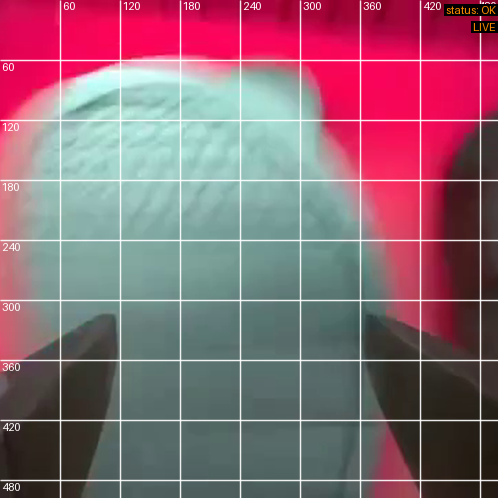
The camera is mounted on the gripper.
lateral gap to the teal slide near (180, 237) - Left by 1.7 cm
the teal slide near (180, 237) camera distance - 11.5 cm
